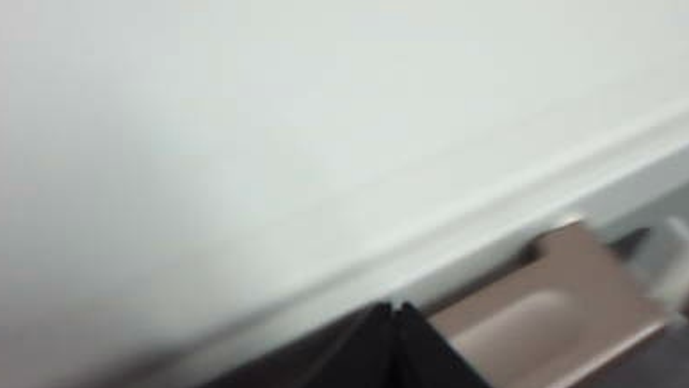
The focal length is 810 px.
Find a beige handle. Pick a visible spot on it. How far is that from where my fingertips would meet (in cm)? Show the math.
Where the fingertips would meet: at (399, 364), depth ≈ 12.3 cm
Beige handle: at (567, 312), depth ≈ 14.0 cm
Ahead = object depth − fingertip depth = 14.0 − 12.3 = 1.7 cm
Right of the fingertips ≈ 2.9 cm
Down from the fingertips ≈ -0.5 cm
Distance = √(ahead² + right² + down²) = √(1.7² + 2.9² + (-0.5)²) = 3.4 cm
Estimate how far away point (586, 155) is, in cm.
16.2
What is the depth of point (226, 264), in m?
0.137
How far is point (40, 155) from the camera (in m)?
0.148
